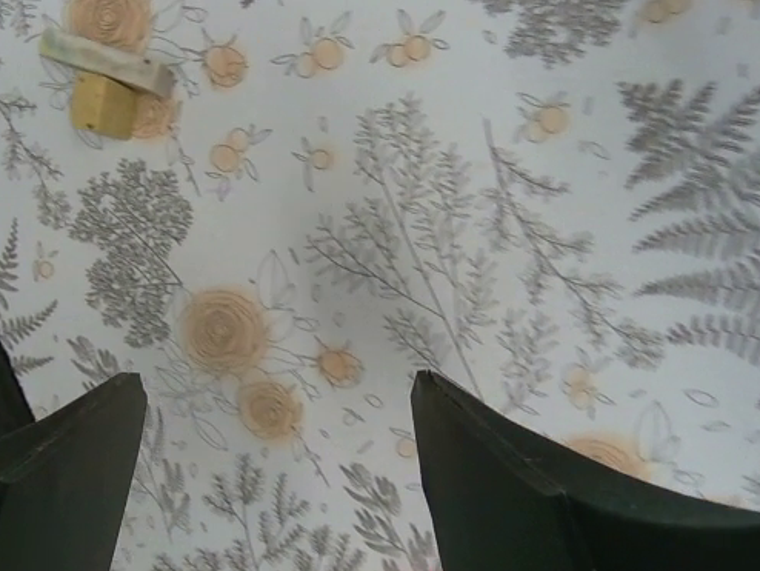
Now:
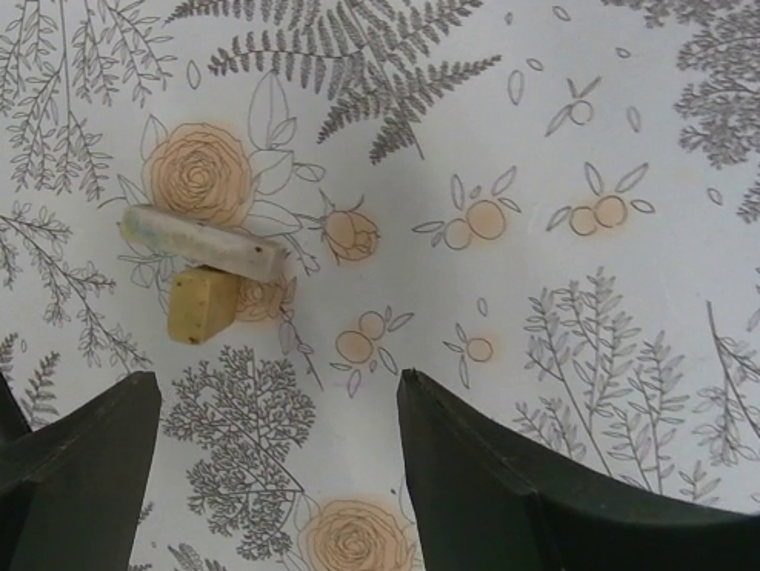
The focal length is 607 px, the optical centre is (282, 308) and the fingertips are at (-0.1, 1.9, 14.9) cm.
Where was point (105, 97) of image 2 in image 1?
out of view
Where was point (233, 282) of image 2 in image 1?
[129, 98]
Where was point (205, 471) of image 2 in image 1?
[101, 269]
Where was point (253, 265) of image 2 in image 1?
[141, 74]
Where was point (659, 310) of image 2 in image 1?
[452, 126]
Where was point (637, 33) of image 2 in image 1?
out of view
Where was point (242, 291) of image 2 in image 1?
[138, 112]
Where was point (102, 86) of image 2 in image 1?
out of view
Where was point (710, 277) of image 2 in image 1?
[486, 100]
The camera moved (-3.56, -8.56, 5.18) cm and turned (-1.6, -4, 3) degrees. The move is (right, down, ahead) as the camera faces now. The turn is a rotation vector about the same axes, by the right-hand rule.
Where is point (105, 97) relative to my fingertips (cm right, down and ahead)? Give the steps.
In image 1: out of view, so can't triangulate
Estimated depth ≈ 21.7 cm
Right of the camera = (x - centre x) * depth / focal length = (105 - 282) * 21.7 / 607 = -6.3 cm
Down from the camera = (y - centre y) * depth / focal length = (97 - 308) * 21.7 / 607 = -7.5 cm
From the fingertips = (right, down, depth) - fingertips = (-6.3, -7.5, 21.7) - (-0.1, 1.9, 14.9) = (-6.2, -9.4, 6.8) cm
Would closing now pinch that exact spot? no
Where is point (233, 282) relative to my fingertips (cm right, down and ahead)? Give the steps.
In image 1: (129, 98)
Lens distortion: small
Without the rotation = (129, 98) rotated by (1.6, 4, -3) degrees = (161, 89)
Shift in y = 89 - 282 = -193 px
Pixels from centre = 89 - 308 = -219 px
Depth = (focal length * move down - pixels from centre * move ahead) / shift = (607 * (-8.56) - (-219) * 5.18) / (-193) = (-5195.92 - (-1134.42)) / (-193) = -4061.5 / (-193) = 21.0 cm
Right of the camera = (x - centre x) * depth / focal length = (233 - 282) * 21.0 / 607 = -1.7 cm
Down from the camera = (y - centre y) * depth / focal length = (282 - 308) * 21.0 / 607 = -0.9 cm
From the fingertips = (right, down, depth) - fingertips = (-1.7, -0.9, 21.0) - (-0.1, 1.9, 14.9) = (-1.6, -2.8, 6.1) cm
Would closing now pinch that exact spot? no
